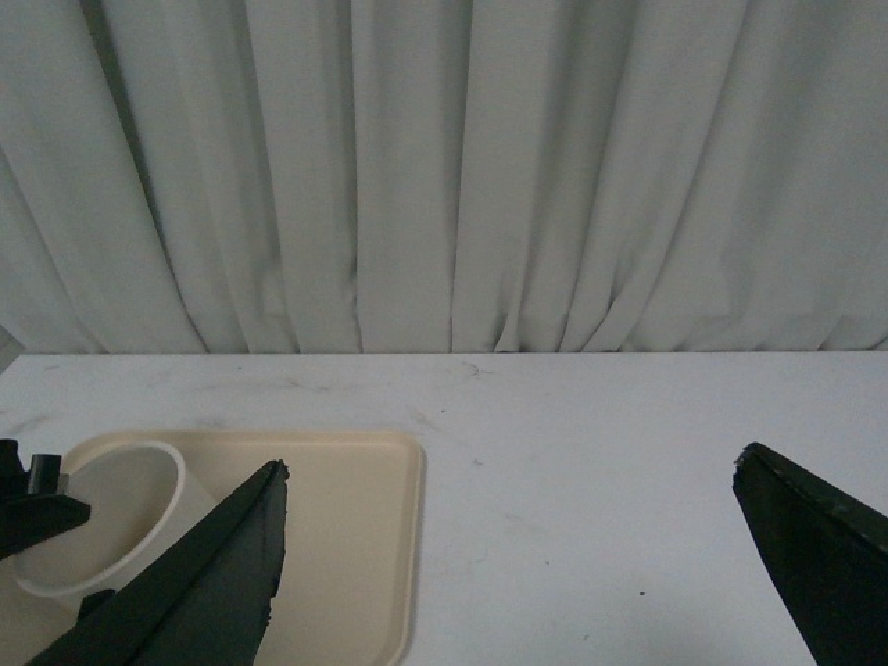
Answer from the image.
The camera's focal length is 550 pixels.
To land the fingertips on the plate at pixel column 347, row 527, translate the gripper 8.1 cm left, 25.4 cm down and 20.6 cm forward.
